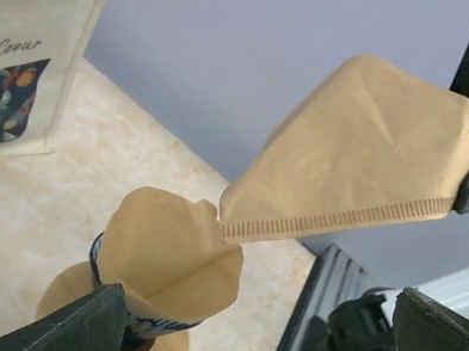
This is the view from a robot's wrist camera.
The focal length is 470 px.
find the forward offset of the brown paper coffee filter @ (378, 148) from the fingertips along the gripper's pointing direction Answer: 7.0cm ahead.
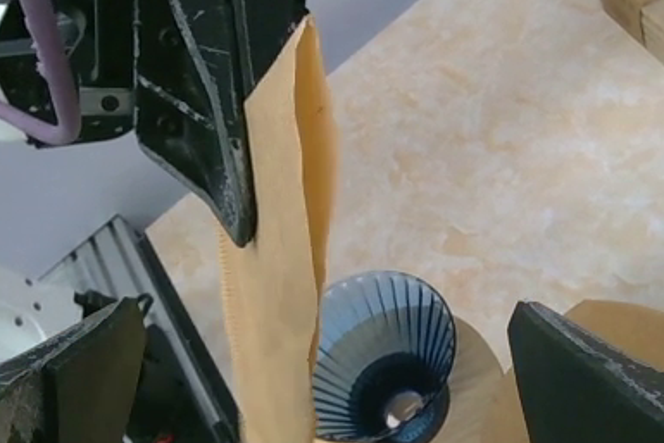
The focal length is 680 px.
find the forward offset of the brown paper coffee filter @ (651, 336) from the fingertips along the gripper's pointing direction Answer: 4.6cm ahead.
